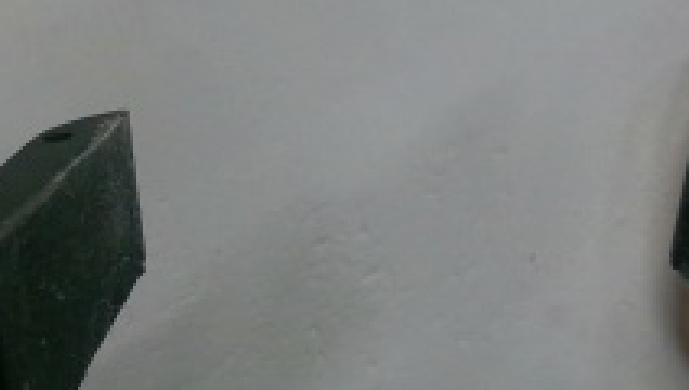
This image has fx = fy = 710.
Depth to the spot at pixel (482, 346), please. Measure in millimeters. Approximately 143 mm.
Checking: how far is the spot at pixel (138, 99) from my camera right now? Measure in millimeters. Approximately 156 mm.
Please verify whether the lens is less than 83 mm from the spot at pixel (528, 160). Nope.
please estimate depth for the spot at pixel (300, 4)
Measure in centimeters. Approximately 16.9 cm.
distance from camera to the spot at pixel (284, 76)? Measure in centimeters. Approximately 16.1 cm.
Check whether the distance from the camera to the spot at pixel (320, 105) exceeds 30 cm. Nope.
